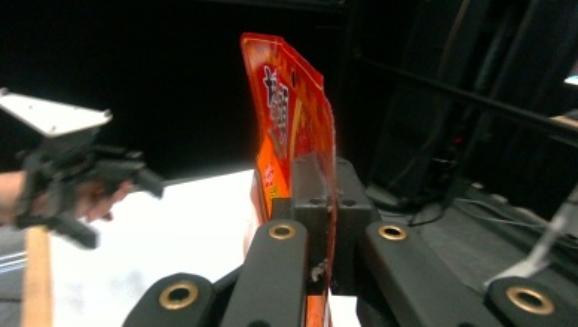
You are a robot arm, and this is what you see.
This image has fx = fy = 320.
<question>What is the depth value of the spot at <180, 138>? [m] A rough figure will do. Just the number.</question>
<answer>1.39</answer>
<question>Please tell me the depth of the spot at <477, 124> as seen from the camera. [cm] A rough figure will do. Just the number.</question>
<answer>148</answer>
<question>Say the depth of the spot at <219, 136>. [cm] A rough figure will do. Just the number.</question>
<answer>149</answer>
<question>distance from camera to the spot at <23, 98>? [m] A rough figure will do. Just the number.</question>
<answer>0.31</answer>
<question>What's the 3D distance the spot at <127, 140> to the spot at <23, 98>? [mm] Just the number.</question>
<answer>1036</answer>
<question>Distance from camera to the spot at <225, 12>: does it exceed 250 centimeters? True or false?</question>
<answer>False.</answer>
